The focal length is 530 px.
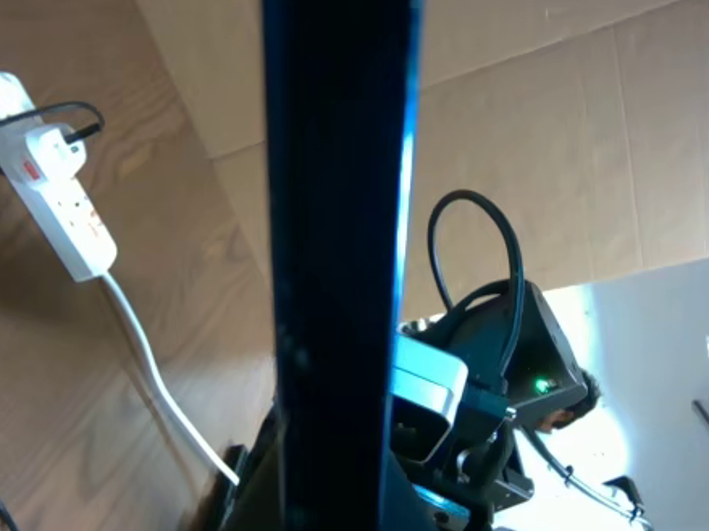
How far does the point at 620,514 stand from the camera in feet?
1.425

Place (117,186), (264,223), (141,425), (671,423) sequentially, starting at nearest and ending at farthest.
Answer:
(141,425)
(117,186)
(264,223)
(671,423)

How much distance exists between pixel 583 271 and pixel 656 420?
3.760 metres

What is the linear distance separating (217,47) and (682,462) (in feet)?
15.440

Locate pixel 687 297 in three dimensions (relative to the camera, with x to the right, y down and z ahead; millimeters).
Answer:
(2197, 215, 3537)

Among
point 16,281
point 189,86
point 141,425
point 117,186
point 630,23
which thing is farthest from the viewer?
point 189,86

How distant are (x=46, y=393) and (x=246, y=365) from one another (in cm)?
41.3

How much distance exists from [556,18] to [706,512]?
16.368ft

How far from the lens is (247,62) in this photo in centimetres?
83.7

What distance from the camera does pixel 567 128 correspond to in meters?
0.824

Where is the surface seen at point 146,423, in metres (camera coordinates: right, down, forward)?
(-0.234, 0.177, 0.574)

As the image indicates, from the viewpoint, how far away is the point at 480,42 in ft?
2.566

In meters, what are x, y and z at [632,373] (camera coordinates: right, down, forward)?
(1.995, 0.781, 3.832)

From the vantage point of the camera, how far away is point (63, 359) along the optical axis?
1.588 ft

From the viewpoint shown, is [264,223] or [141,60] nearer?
[141,60]

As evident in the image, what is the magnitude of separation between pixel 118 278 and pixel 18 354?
17.2 cm

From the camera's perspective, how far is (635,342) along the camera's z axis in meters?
3.719

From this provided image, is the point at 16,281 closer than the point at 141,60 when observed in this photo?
Yes

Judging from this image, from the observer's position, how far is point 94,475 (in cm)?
48.3

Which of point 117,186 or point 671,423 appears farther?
point 671,423

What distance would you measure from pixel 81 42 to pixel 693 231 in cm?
95.8

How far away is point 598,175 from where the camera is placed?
854 millimetres

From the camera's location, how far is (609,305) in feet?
11.858
